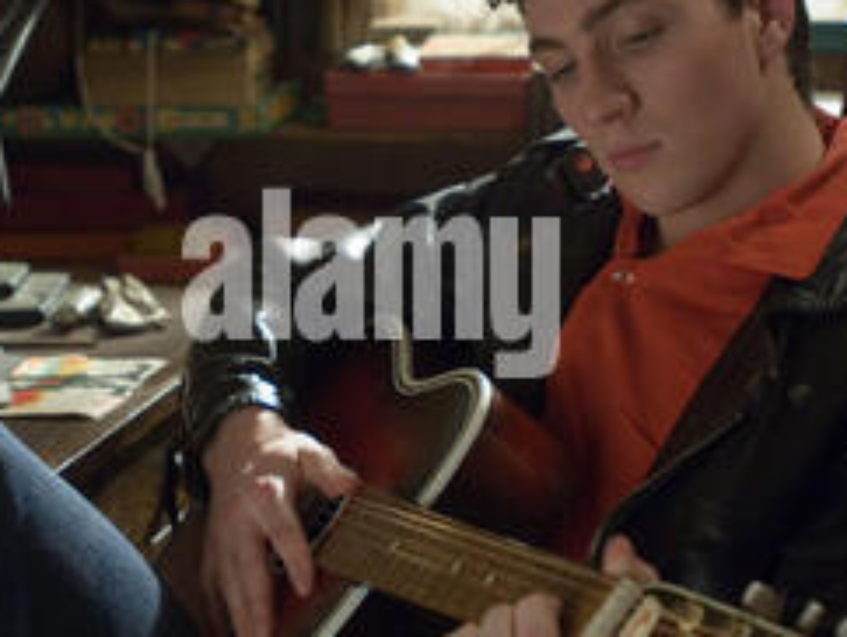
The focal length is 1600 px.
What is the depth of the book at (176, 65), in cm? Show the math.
Edges: (77, 72), (272, 66)
Real size ≈ 33.0 cm
Size in the image = √((272 - 77)² + (72 - 66)²) = 195 px
Distance from the camera = focal length · real size / size in the image = 1600 · 33.0 / 195 = 270.8 cm
